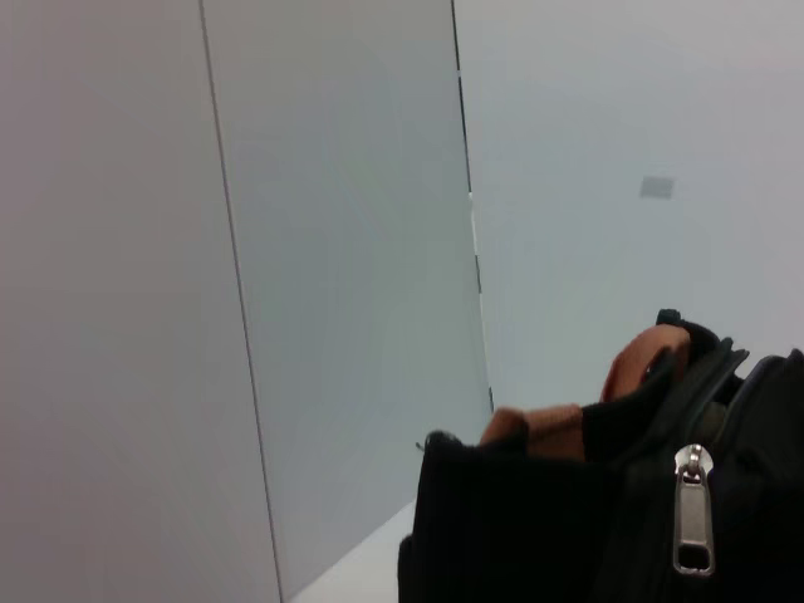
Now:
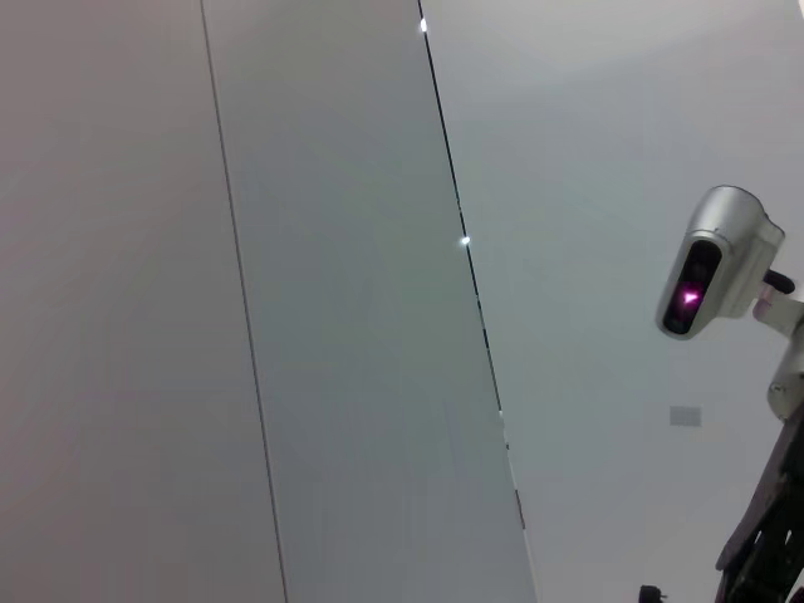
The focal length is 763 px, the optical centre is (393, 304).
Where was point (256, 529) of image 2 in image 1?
[216, 254]
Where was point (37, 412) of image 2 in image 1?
out of view
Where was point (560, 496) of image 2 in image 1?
[519, 261]
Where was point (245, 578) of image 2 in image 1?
[204, 300]
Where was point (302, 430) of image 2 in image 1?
[265, 160]
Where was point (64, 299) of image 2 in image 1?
out of view
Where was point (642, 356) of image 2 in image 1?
[624, 122]
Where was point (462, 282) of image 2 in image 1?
[445, 25]
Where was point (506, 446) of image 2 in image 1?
[472, 209]
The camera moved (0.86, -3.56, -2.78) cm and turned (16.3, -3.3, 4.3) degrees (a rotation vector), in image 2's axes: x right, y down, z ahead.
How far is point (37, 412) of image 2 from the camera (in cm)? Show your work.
Match in image 1: out of view, so can't triangulate
Depth by eye ~ 40.6 cm
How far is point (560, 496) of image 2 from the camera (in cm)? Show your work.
Match in image 1: (519, 261)
Lens distortion: small
Without the rotation = (519, 261) rotated by (-16.3, 3.3, -4.3) degrees = (573, 470)
Parallax in y = 470 - 496 = -26 px
Pixels from centre = 470 - 304 = 166 px
Depth = (focal length * move down - pixels from centre * move ahead) / parallax = (763 * (-3.56) - 166 * (-2.78)) / (-26) = (-2716.28 - (-461.48)) / (-26) = -2254.8 / (-26) = 86.7 cm
